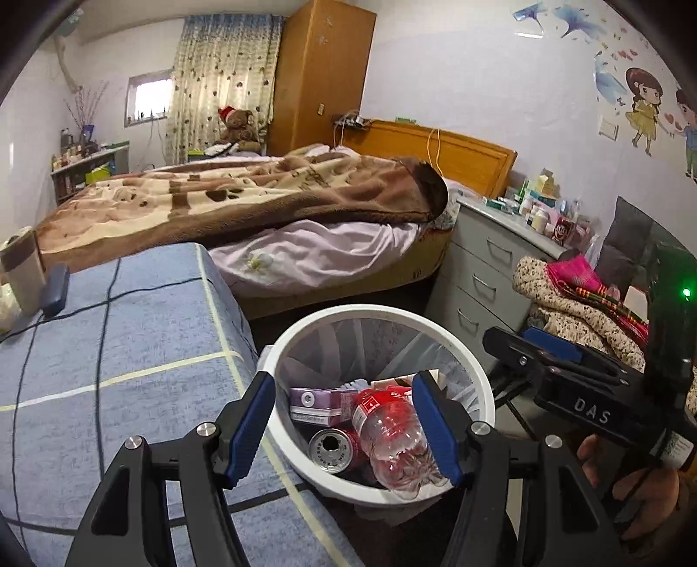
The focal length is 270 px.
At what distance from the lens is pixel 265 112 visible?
1974 millimetres

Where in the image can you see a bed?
[244, 196]

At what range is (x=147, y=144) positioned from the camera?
1636 millimetres

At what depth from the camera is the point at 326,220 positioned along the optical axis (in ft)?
2.293

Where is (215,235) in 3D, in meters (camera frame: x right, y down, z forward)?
(-0.294, -0.159, 0.540)

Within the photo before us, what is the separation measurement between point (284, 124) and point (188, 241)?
1.915 meters

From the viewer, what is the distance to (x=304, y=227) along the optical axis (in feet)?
2.147

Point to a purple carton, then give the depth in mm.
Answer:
(320, 401), 251 mm

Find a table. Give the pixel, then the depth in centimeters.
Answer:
(130, 349), 22.7 centimeters

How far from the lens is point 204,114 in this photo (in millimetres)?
1746

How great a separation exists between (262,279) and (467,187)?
0.958 metres

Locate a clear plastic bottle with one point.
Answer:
[394, 441]

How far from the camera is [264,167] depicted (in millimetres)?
1030

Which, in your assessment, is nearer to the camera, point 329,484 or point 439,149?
point 329,484

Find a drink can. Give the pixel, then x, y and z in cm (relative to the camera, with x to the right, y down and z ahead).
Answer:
(330, 444), at (-1.5, 13.8, 24.2)

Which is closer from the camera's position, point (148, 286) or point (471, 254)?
point (148, 286)

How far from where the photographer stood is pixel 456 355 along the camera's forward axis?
0.997 feet

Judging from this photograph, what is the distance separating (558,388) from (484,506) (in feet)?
0.266

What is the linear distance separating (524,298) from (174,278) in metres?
0.865

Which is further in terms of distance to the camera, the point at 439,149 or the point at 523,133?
the point at 439,149

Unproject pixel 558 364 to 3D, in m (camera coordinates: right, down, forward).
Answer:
(0.112, 0.031, 0.106)

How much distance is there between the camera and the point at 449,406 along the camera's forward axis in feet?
0.288
